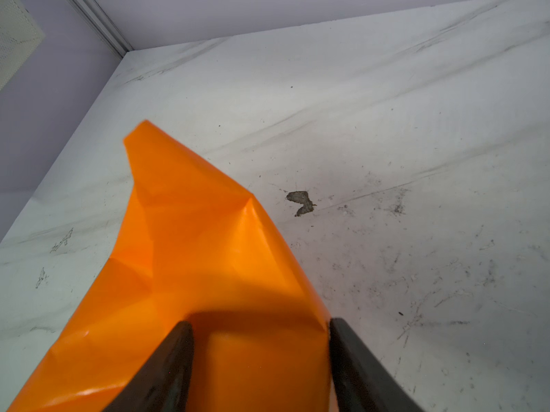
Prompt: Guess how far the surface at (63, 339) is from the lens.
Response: 10.0 cm.

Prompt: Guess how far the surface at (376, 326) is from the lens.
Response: 18.9 cm.

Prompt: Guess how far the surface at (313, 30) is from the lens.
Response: 34.5 cm.

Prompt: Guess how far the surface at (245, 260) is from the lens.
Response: 8.5 cm.

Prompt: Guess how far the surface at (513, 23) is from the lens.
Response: 25.2 cm.

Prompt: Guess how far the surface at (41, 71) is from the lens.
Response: 42.5 cm.

